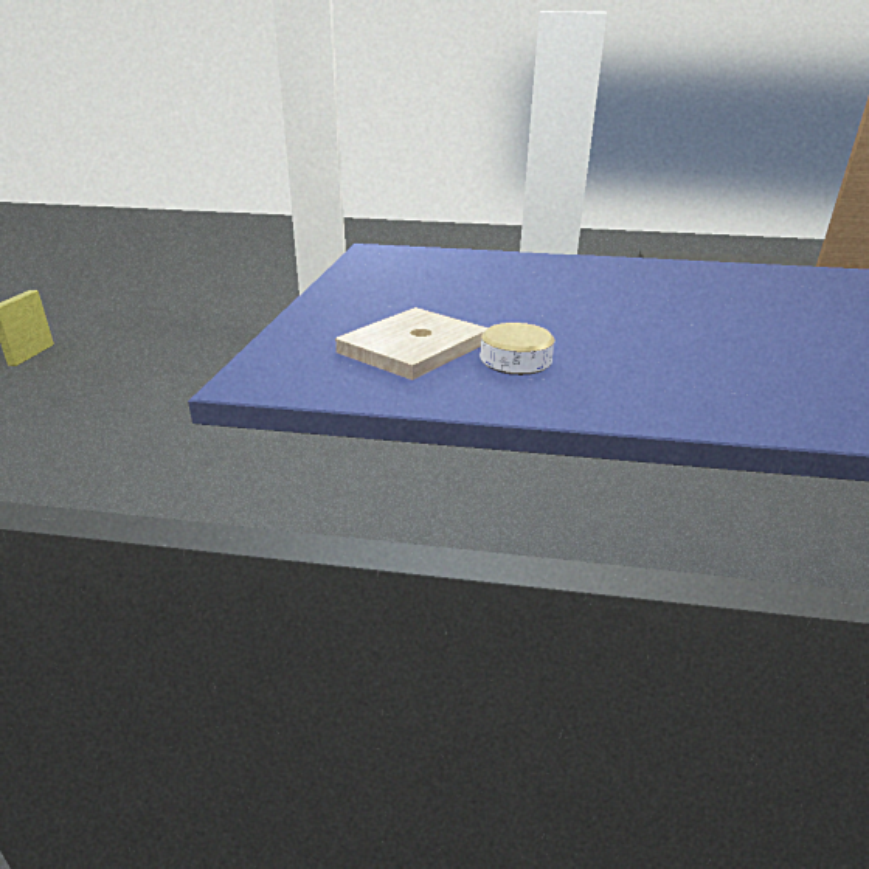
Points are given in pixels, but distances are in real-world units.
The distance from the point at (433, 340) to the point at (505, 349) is 3.8 inches.
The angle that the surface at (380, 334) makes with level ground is 0 deg.
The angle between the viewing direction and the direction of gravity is 60 deg.
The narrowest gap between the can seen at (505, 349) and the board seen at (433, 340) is 0.7 inches.
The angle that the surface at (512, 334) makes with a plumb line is 90 deg.
